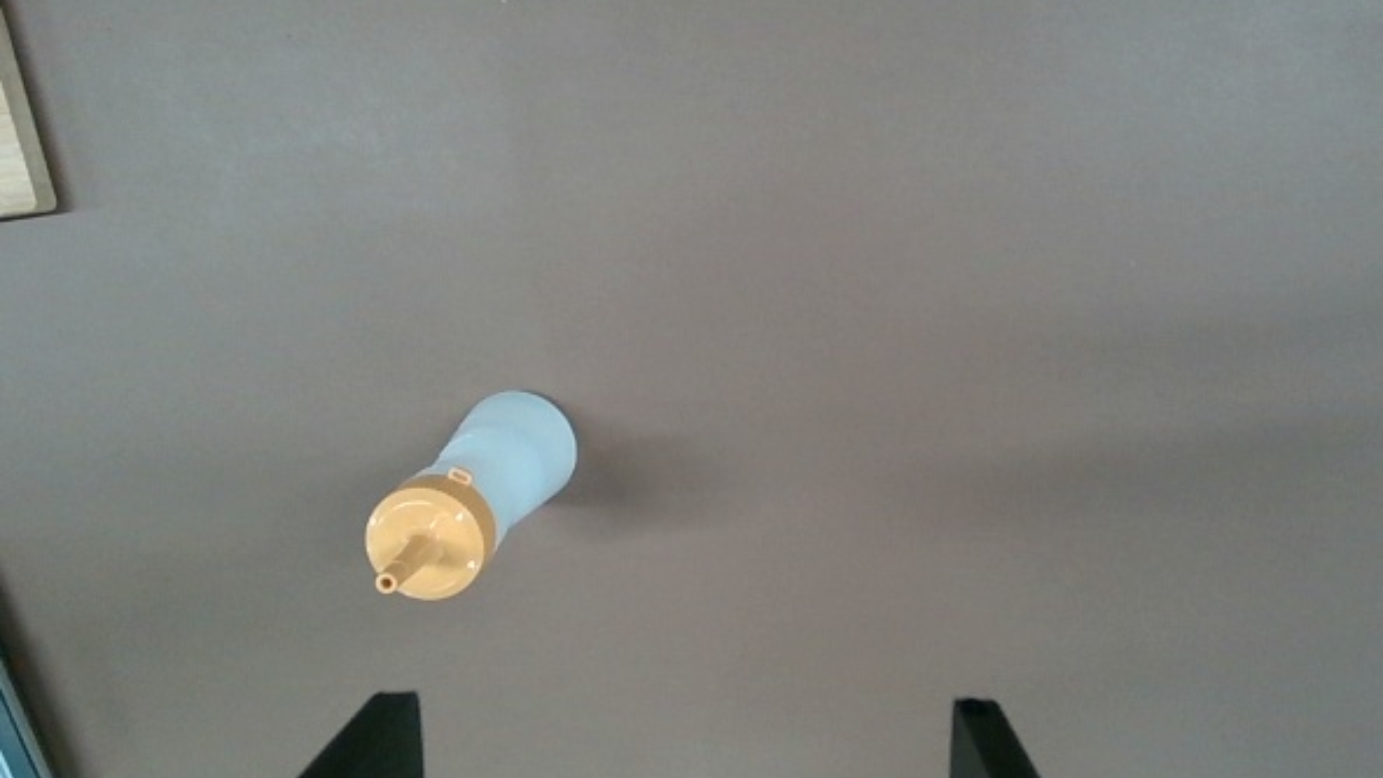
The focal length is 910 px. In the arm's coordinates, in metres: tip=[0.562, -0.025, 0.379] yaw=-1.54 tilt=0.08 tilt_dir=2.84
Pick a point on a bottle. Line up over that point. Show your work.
Bottle: pixel (505, 461)
Going straight down, the gripper lands at: (745, 370)
Gap right in the picture ≈ -0.119 m
Gap up in the picture ≈ -0.029 m
Picture right, in the arm's axes = (cos(yaw), sin(yaw)) = (cos(-1.54), sin(-1.54)) = (0.031, -1.000)
Picture up, in the arm's axes = (-sin(yaw), cos(yaw)) = (1.000, 0.031)
Move = gap right · picture right + gap up · picture up = -0.119 · (0.031, -1.000) + (-0.029) · (1.000, 0.031) = (-0.033, 0.118) m
Goal = tip + move = (0.562, -0.025) + (-0.033, 0.118) = (0.529, 0.093) m
Length of the move = √((-0.033)² + 0.118²) = 0.123 m
Lined up before the move (within 0.02 m)? 0.123 ≥ 0.02, so no
